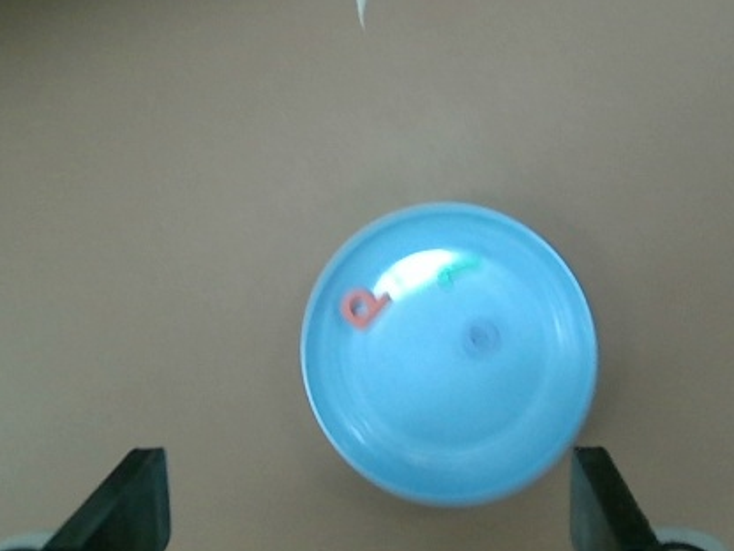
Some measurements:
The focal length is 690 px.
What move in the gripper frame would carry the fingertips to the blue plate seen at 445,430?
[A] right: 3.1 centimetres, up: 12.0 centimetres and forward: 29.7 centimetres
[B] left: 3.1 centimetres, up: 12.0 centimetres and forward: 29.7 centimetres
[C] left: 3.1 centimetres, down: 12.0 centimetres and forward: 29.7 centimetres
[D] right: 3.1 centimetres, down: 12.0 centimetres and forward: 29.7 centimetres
[D] right: 3.1 centimetres, down: 12.0 centimetres and forward: 29.7 centimetres
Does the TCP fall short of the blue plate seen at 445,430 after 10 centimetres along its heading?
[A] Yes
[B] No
[A] Yes
